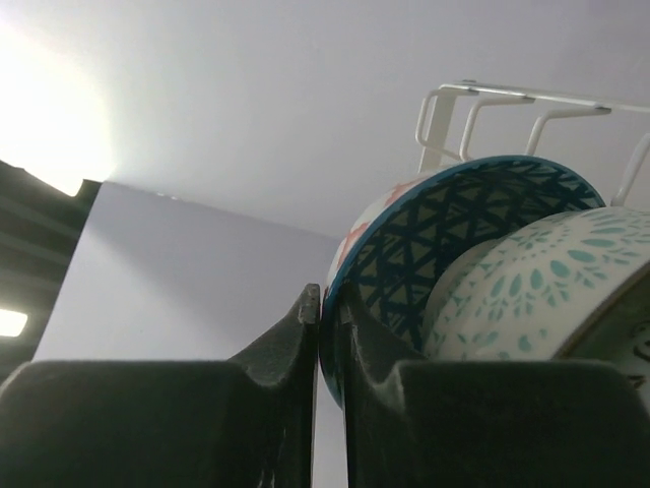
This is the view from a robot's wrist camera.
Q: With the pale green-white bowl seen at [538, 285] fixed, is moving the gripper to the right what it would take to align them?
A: Yes.
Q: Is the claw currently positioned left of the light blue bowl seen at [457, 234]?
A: Yes.
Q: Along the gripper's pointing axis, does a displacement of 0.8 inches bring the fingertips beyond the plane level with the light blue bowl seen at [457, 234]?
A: No.
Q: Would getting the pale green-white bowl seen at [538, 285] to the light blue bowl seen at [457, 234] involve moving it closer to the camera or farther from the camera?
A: Farther.
